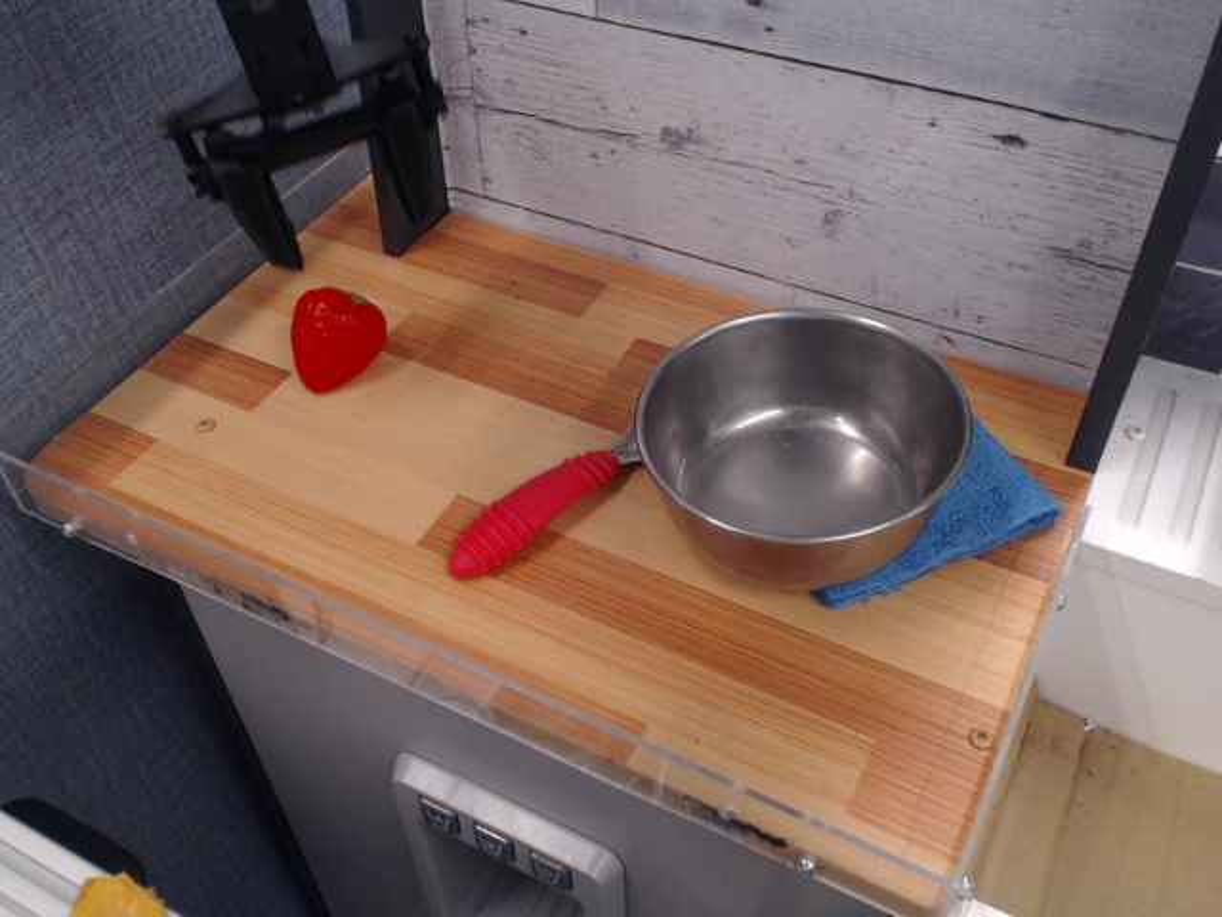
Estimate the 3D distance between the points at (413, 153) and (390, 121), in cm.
1.6
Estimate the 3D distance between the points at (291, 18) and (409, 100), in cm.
5.1
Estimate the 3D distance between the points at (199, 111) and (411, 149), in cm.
7.7
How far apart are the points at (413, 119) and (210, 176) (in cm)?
7.8
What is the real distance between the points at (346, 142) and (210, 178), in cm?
5.2
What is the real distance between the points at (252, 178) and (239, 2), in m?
0.06
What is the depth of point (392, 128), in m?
0.43
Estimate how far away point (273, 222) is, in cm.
44.2
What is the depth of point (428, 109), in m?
0.44
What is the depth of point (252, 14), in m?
0.40
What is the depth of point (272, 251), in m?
0.45
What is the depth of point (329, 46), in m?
0.44
